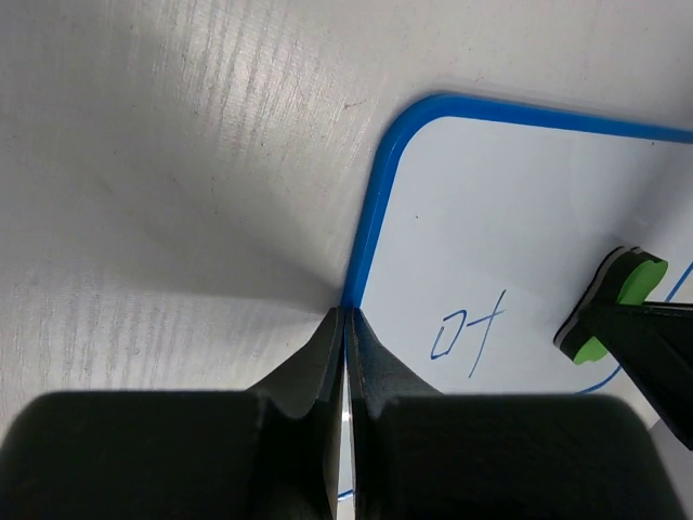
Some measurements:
Estimate the distance between the camera and the point at 553,312.
1: 23.7 cm
2: 74.6 cm
3: 42.1 cm
=> 1
Given 30 cm, is the point at 388,267 nearer the camera than that?
1: No
2: Yes
=> 2
The point at 479,379 and the point at 308,93: which one is nearer to the camera?
1: the point at 479,379
2: the point at 308,93
=> 2
How much distance separates the camera from the point at 76,210?
1: 6.0 cm
2: 14.9 cm
3: 9.4 cm
=> 3
i need the depth for the point at 216,92
1: 9.5 cm
2: 14.8 cm
3: 23.0 cm
=> 1
What depth does the camera see the point at 152,274 at?
1: 4.0 cm
2: 6.6 cm
3: 18.5 cm
4: 11.1 cm
=> 4
